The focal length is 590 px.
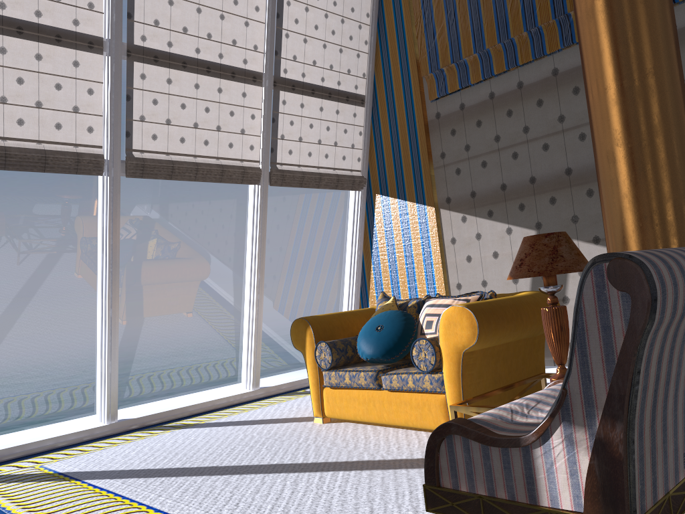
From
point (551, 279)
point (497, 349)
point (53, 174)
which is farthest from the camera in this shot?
point (53, 174)

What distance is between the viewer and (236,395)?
601 centimetres

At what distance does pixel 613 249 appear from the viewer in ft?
10.7

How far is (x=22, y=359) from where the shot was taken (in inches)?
924

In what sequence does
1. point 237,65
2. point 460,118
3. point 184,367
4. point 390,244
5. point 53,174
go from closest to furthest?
point 237,65 < point 460,118 < point 390,244 < point 53,174 < point 184,367

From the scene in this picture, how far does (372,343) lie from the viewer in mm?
4137

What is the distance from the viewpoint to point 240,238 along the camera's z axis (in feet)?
97.3

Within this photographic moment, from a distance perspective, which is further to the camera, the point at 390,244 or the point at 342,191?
the point at 342,191

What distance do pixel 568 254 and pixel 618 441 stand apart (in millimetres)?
1642

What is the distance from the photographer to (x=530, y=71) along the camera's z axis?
547 cm

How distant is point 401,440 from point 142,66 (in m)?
3.66

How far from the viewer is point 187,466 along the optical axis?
3.71 meters

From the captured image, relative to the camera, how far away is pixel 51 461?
4294 mm

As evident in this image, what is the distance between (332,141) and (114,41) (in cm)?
248

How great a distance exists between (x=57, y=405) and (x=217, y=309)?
7878 millimetres

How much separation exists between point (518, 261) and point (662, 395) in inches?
60.9

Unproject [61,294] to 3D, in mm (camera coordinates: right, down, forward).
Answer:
(-12147, 1303, 24568)

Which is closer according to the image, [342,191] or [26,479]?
[26,479]

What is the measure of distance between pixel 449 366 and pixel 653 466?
202 cm

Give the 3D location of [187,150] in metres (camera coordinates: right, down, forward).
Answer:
(-1.51, -1.01, 5.34)

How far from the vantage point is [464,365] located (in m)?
3.53

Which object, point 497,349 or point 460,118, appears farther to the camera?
point 460,118

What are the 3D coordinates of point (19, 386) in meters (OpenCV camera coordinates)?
(-13.24, 4.86, 23.41)
